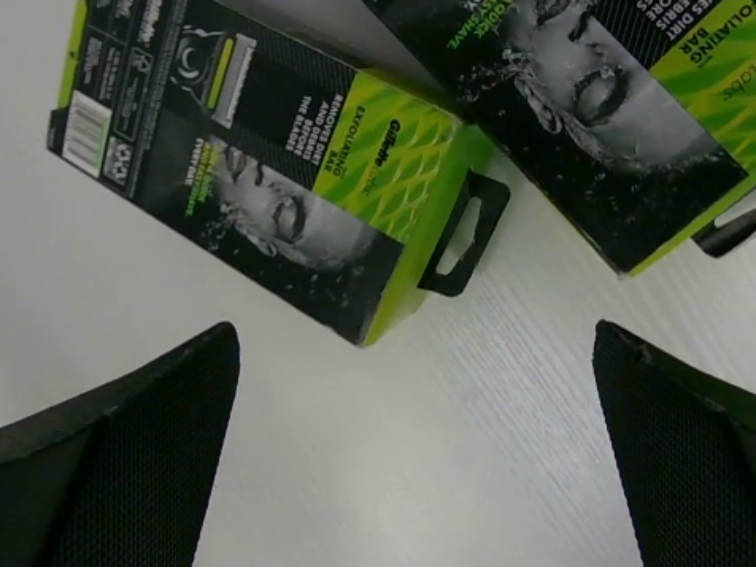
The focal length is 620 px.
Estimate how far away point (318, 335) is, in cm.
31.4
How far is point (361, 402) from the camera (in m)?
0.312
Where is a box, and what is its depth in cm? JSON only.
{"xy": [304, 169], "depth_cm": 23.4}
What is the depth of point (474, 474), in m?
0.295
